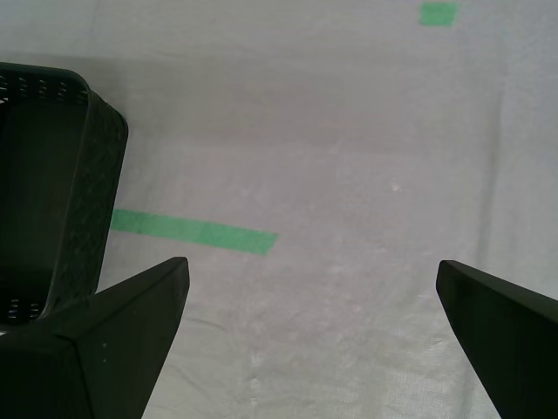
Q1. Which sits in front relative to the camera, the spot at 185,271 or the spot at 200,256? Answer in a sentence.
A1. Measured from the camera, the closer of the spot at 185,271 and the spot at 200,256 is the spot at 185,271.

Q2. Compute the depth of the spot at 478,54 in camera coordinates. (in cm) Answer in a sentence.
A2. The camera sees the spot at 478,54 at a depth of 27.1 cm.

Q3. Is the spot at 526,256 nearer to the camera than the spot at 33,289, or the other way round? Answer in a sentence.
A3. Comparing the spot at 33,289 with the spot at 526,256, the nearer to the camera is the spot at 526,256.

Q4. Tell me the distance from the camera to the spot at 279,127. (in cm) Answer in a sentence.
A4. Seen from the camera, the spot at 279,127 lies at a depth of 28.6 cm.

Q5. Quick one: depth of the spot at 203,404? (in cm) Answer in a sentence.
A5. In camera coordinates, the spot at 203,404 has a depth of 27.3 cm.

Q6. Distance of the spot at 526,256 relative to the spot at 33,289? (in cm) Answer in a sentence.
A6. Measured point to point, the spot at 33,289 and the spot at 526,256 are 40.8 cm apart.

